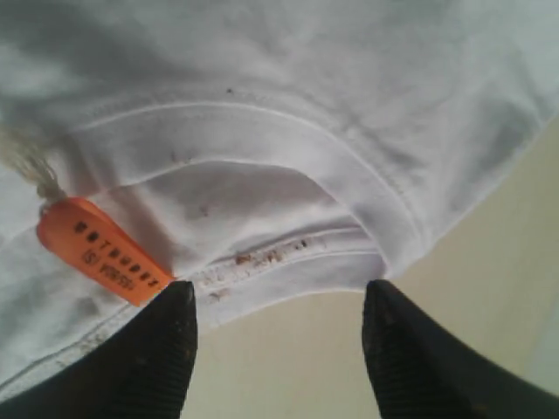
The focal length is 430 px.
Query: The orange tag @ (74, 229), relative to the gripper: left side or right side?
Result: Pretty sure it's left.
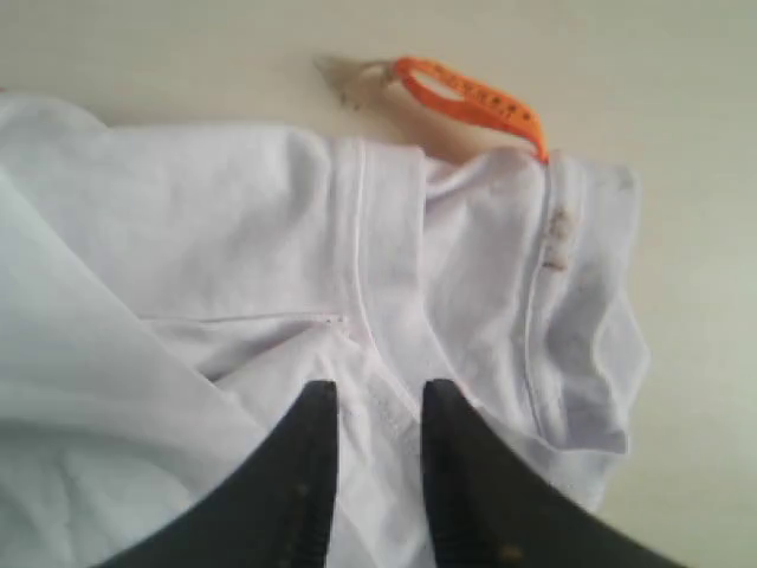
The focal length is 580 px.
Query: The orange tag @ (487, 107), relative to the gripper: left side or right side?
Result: Pretty sure it's right.
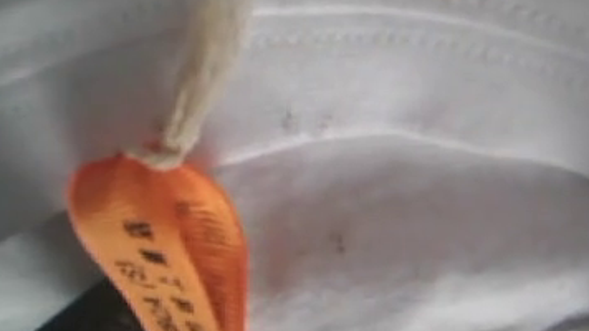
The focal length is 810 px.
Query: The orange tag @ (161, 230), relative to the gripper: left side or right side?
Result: Pretty sure it's left.
